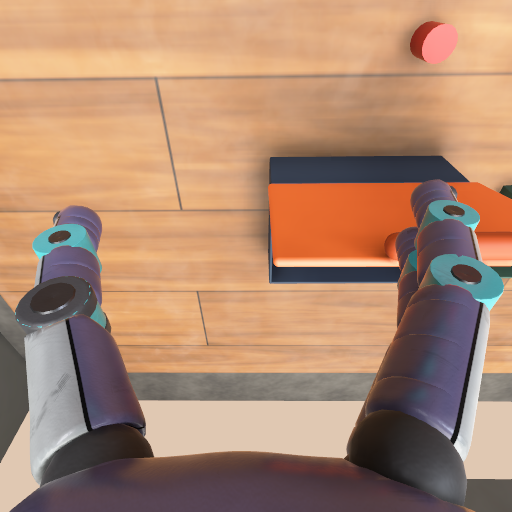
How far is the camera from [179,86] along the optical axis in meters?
0.289

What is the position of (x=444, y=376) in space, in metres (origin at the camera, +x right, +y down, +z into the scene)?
(0.031, 0.020, 0.051)

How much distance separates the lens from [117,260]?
0.428 meters

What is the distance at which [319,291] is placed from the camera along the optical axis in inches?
18.26

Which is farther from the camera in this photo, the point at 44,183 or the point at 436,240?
the point at 44,183

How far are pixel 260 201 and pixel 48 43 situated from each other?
0.238 m

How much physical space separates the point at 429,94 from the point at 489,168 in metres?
0.115

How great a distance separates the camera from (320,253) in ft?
0.561

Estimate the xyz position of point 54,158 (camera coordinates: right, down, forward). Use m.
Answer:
(-0.214, -0.104, 0.334)

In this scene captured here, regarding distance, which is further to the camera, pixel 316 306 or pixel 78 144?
pixel 316 306

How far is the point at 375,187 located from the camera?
0.872 feet

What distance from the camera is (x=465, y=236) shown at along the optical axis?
0.266 feet

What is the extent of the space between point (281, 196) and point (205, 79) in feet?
0.443

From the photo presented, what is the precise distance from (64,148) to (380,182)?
0.318 m

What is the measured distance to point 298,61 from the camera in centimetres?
27.5

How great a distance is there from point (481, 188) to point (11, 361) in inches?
104.44

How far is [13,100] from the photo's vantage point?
0.976ft

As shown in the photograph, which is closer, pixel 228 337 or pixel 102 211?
pixel 102 211

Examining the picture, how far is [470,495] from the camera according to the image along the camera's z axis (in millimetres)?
3719

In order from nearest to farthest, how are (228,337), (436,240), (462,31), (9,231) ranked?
1. (436,240)
2. (462,31)
3. (9,231)
4. (228,337)

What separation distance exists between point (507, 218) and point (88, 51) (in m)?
0.352

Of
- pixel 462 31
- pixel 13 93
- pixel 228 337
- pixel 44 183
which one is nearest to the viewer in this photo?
pixel 462 31

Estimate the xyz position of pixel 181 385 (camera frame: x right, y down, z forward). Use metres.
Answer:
(-0.569, 0.988, 2.400)
